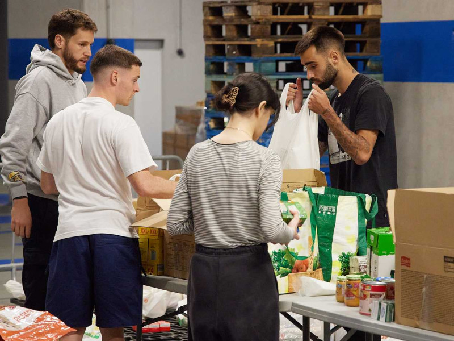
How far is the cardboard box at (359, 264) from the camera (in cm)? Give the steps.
Edges: (349, 264), (367, 264)
Physical span ≈ 7.7 cm
Span in the image = 367 - 349 = 18 px
Focal length ≈ 1130 px
Depth = focal length * physical span / span in the image = 1130 * 7.7 / 18 = 483.4 cm
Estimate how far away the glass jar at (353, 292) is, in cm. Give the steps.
Edges: (354, 274), (351, 307)
Physical span ≈ 12.4 cm
Span in the image = sqrt((354 - 351)^2 + (307 - 274)^2) = 33 px
Depth = focal length * physical span / span in the image = 1130 * 12.4 / 33 = 424.6 cm
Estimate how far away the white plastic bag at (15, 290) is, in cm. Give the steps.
Edges: (8, 280), (24, 298)
Physical span ≈ 18.8 cm
Span in the image = sqrt((24 - 8)^2 + (298 - 280)^2) = 24 px
Depth = focal length * physical span / span in the image = 1130 * 18.8 / 24 = 885.2 cm
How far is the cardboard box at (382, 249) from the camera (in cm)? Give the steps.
Edges: (380, 227), (381, 277)
Physical span ≈ 19.5 cm
Span in the image = sqrt((381 - 380)^2 + (277 - 227)^2) = 50 px
Depth = focal length * physical span / span in the image = 1130 * 19.5 / 50 = 440.7 cm
